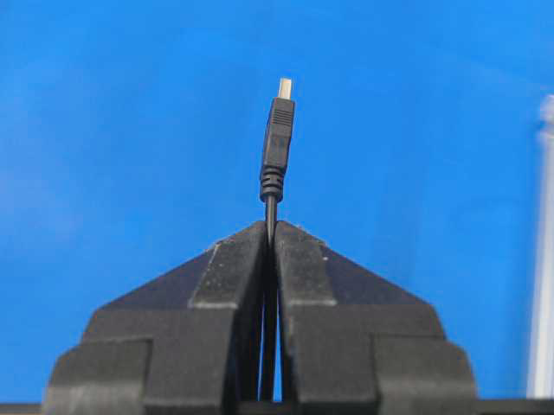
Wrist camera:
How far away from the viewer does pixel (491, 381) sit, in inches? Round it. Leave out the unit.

9

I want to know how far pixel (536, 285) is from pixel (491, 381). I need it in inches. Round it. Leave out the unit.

2

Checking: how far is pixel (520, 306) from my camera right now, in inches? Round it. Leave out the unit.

10

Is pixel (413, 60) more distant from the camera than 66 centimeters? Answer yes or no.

No.

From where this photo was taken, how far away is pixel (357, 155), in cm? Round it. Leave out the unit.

28

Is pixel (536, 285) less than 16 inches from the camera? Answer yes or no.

Yes.

